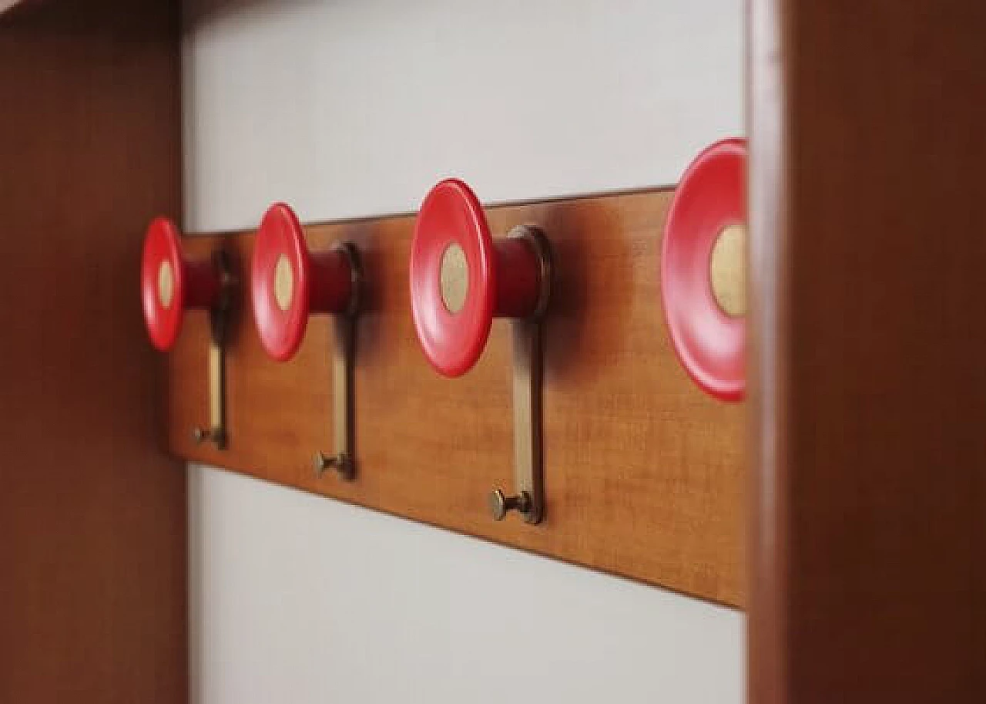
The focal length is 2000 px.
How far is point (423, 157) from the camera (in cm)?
91.7
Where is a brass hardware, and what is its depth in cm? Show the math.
Position in the image: (528, 397)
Endpoints: (521, 516), (536, 228)
Apparent size = √((536 − 521)² + (516 − 228)²) = 288 px
Real size ≈ 11.7 cm
Depth = focal length × real size ÷ apparent size = 2000 × 11.7 ÷ 288 = 81.2 cm
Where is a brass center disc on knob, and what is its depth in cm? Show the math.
Position in the image: (729, 271)
Endpoints: (729, 226), (731, 316)
Apparent size = √((731 − 729)² + (316 − 226)²) = 90 px
Real size ≈ 3.0 cm
Depth = focal length × real size ÷ apparent size = 2000 × 3.0 ÷ 90 = 66.7 cm
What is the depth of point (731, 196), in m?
0.669
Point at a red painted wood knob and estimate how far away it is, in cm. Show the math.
Position in the image: (708, 270)
Endpoints: (708, 392), (712, 145)
Apparent size = √((712 − 708)² + (392 − 145)²) = 247 px
Real size ≈ 8.3 cm
Depth = focal length × real size ÷ apparent size = 2000 × 8.3 ÷ 247 = 67.2 cm
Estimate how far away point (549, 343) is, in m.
0.816
